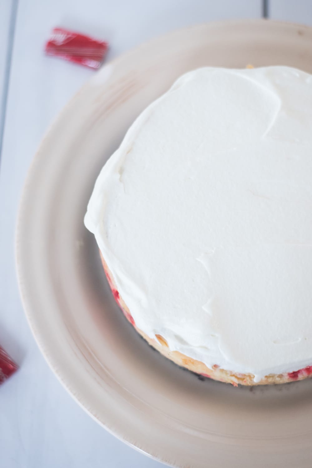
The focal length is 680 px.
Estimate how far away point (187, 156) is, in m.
0.35
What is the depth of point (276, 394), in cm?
35.5
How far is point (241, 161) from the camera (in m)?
0.35
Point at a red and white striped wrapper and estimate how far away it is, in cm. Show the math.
Position in the image: (76, 47)
Edges: (48, 40), (105, 55)
Size in the image = √((105 - 48)² + (55 - 40)²) = 59 px
Physical size ≈ 3.8 cm
Distance = focal length × physical size / size in the image = 680 × 3.8 / 59 = 43.8 cm
